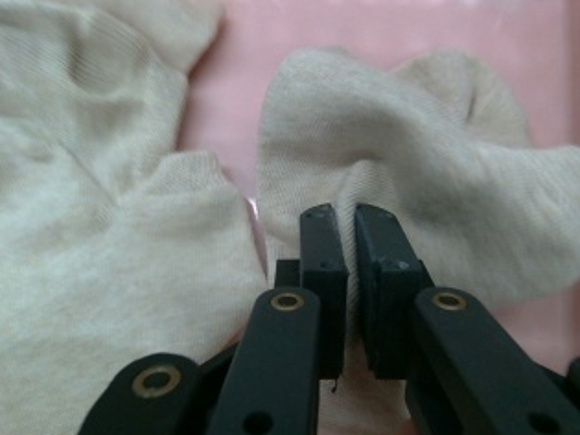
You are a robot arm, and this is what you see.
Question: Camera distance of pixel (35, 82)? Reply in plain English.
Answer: 11.7 centimeters from the camera.

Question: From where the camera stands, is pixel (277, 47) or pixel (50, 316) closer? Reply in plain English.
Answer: Pretty sure it's pixel (50, 316).

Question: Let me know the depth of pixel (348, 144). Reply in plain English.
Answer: Depth: 10.1 centimeters.

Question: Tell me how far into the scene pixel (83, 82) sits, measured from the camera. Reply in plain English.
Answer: 12.1 centimeters.

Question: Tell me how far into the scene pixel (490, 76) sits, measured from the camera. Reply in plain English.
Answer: The camera is 10.7 centimeters from pixel (490, 76).

